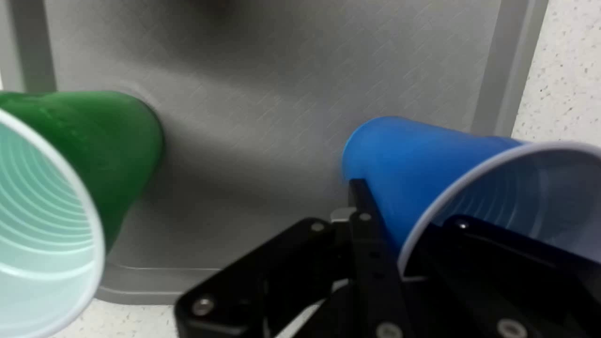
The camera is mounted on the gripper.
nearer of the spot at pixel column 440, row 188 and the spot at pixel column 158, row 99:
the spot at pixel column 440, row 188
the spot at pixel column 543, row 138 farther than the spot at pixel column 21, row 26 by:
0.053 metres
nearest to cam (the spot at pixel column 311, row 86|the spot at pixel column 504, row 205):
the spot at pixel column 504, row 205
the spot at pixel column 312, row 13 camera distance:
0.201 metres
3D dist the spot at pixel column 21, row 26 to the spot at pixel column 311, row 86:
0.163 metres
